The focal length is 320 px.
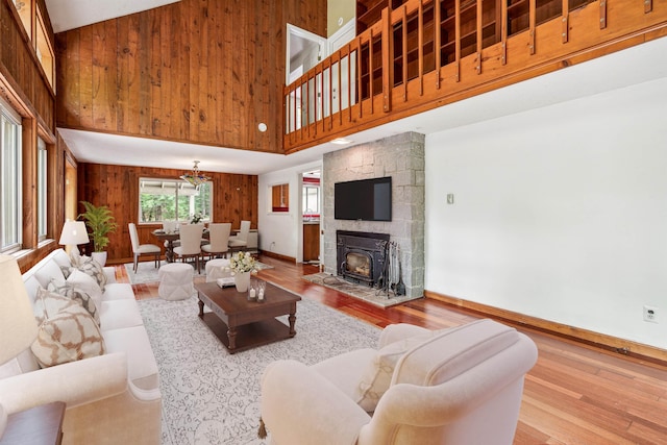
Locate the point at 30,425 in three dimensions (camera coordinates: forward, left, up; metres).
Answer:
(0.91, 0.86, -0.58)

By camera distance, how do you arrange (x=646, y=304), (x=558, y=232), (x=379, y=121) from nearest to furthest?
(x=646, y=304)
(x=558, y=232)
(x=379, y=121)

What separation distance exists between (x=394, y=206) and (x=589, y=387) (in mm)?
2841

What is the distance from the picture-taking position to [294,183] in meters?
7.37

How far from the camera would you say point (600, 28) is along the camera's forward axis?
217cm

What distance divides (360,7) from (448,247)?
13.9ft

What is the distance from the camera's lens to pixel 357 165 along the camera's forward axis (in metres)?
5.13

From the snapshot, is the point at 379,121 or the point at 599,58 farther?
the point at 379,121

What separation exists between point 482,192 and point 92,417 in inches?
153

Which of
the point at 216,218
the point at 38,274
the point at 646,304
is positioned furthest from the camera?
the point at 216,218

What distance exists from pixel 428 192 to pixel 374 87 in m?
2.25

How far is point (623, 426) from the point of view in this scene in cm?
183

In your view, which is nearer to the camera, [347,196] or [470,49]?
[470,49]

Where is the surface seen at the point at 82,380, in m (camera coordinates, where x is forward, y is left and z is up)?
(1.32, 1.03, -0.65)

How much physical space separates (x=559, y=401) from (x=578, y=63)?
7.72ft

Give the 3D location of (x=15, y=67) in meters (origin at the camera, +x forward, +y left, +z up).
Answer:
(2.15, 2.14, 1.04)

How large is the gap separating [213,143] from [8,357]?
4.61m

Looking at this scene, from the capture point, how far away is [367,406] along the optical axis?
118cm

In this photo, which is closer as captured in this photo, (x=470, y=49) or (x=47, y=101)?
(x=47, y=101)

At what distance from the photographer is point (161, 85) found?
4.54m

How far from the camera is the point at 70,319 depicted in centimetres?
151

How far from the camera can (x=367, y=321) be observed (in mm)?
3525

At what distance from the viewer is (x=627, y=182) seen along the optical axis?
275 cm
